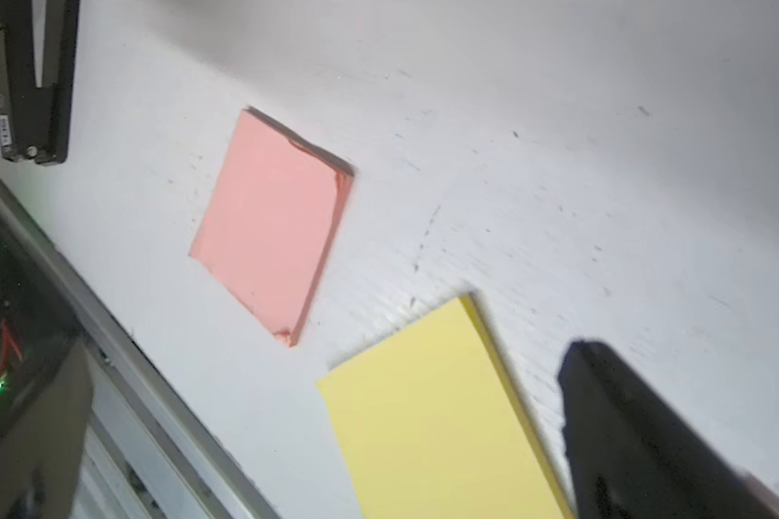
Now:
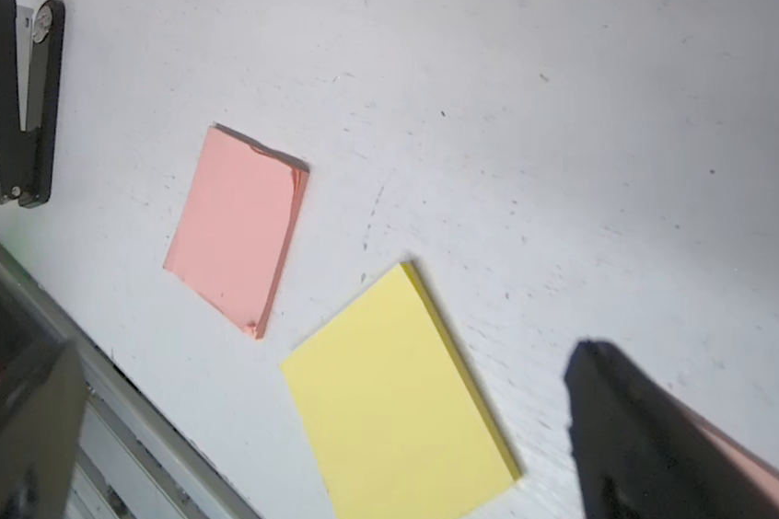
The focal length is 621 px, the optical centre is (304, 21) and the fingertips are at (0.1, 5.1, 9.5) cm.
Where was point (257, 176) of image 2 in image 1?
[295, 172]
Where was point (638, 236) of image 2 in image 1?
[751, 311]
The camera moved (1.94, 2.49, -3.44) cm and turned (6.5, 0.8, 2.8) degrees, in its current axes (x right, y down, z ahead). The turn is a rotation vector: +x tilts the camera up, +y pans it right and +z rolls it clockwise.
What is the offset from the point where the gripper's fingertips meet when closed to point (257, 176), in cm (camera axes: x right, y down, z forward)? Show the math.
In image 1: (295, 172)
Lens distortion: small
With the camera's turn undone = (295, 172) rotated by (-6.5, -0.8, -2.8) degrees = (295, 250)
Disparity in y = 250 - 176 = 74 px
Pixels from centre = 250 - 21 = 229 px
Depth = (focal length × move down - pixels from centre × move ahead) / disparity = (621 × 2.49 - 229 × (-3.44)) / 74 = (1546.29 - (-787.76)) / 74 = 2334.05 / 74 = 31.5 cm
Right of the camera ≈ -2.4 cm
Down from the camera ≈ 7.3 cm
From the fingertips = (right, down, depth) - fingertips = (-2.4, 7.3, 31.5) - (0.1, 5.1, 9.5) = (-2.5, 2.2, 22.0) cm
Between the fingers? no
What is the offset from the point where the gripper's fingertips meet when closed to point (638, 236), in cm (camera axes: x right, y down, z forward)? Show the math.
In image 1: (751, 311)
Lens distortion: small
With the camera's turn undone = (751, 311) rotated by (-6.5, -0.8, -2.8) degrees = (780, 375)
Disparity in x = 780 - 638 = 142 px
Pixels from centre = 780 - 304 = 476 px
Depth = (focal length × move right - pixels from centre × move ahead) / disparity = (621 × 1.94 - 476 × (-3.44)) / 142 = (1204.74 - (-1637.44)) / 142 = 2842.18 / 142 = 20.0 cm
Right of the camera ≈ 10.8 cm
Down from the camera ≈ 6.4 cm
From the fingertips = (right, down, depth) - fingertips = (10.8, 6.4, 20.0) - (0.1, 5.1, 9.5) = (10.7, 1.3, 10.5) cm
Between the fingers? no
